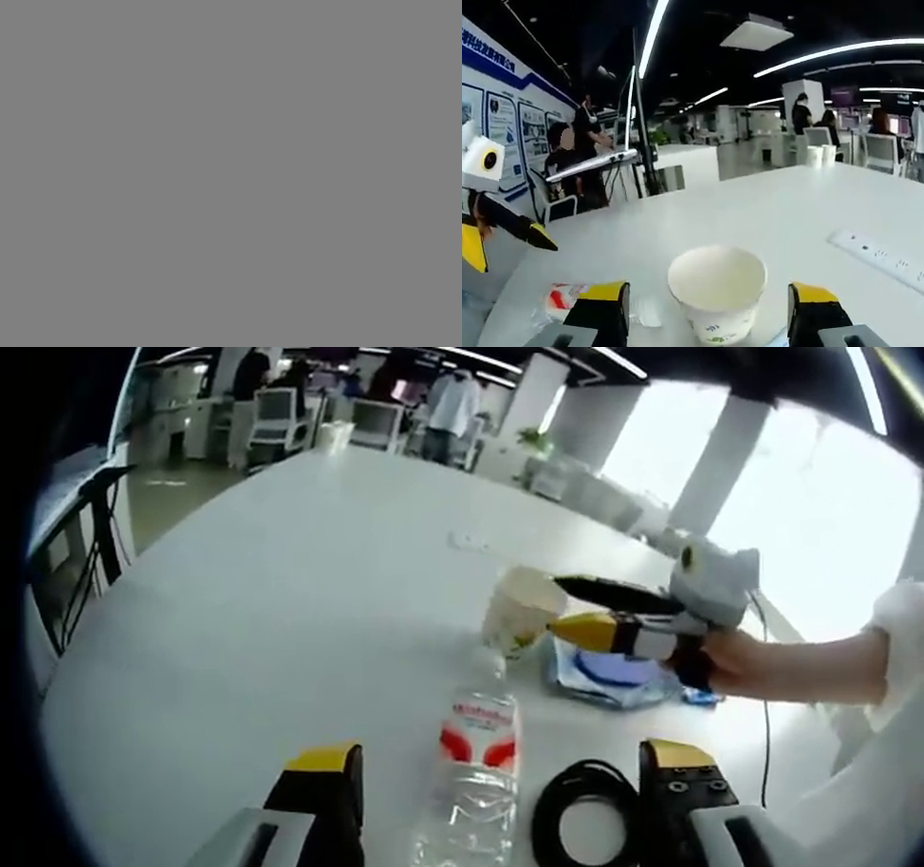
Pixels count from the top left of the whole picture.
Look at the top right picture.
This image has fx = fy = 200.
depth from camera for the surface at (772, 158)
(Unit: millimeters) 4459
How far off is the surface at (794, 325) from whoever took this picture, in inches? 2.3
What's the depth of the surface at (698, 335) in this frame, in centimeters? 11.9
